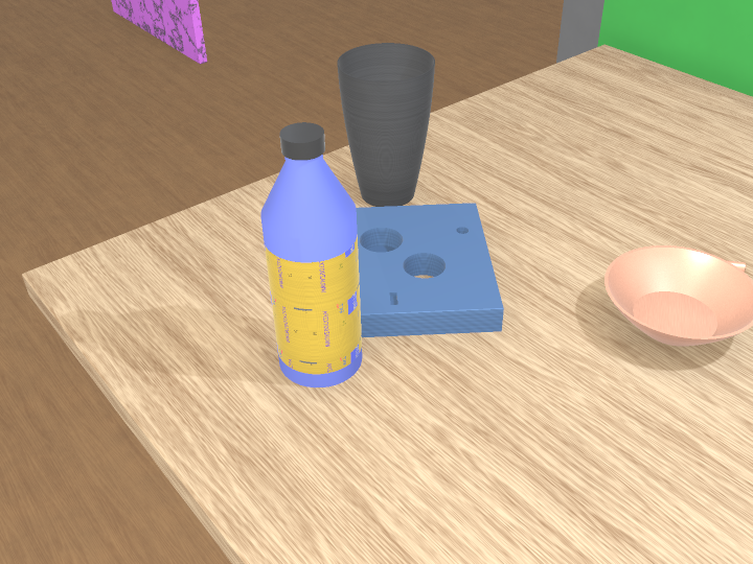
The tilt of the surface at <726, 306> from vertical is 44 deg.
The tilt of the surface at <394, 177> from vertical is 10 deg.
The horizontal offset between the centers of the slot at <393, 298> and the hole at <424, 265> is 5.5 cm.
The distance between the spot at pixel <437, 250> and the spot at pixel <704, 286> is 23.6 cm.
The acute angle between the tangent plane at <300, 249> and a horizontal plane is 90 deg.
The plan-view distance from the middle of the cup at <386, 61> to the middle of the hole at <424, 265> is 16.8 cm.
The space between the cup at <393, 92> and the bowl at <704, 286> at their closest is 22.7 cm.
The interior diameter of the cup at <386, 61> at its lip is 9.2 cm.
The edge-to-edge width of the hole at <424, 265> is 3.8 cm.
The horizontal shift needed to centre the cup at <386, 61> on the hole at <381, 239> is 12.4 cm.
